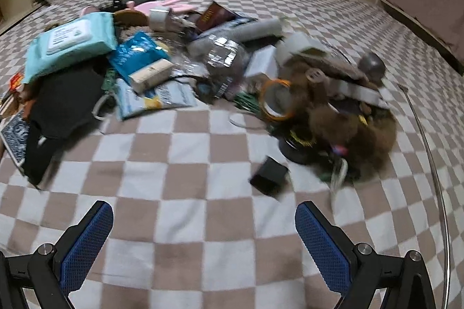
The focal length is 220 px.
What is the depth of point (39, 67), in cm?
21.4
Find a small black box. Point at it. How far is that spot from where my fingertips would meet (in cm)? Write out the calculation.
Where the fingertips would meet: pixel (206, 200), depth ~ 12.9 cm
Small black box: pixel (269, 175), depth ~ 17.0 cm
Ahead = object depth - fingertip depth = 17.0 - 12.9 = 4.1 cm
Right of the fingertips ~ 5.2 cm
Down from the fingertips ~ -0.8 cm
Straight-line distance = sqrt(ahead**2 + right**2 + down**2) = sqrt(4.1**2 + 5.2**2 + (-0.8)**2) = 6.7 cm
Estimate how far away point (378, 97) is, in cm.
19.4
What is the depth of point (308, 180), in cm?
18.6
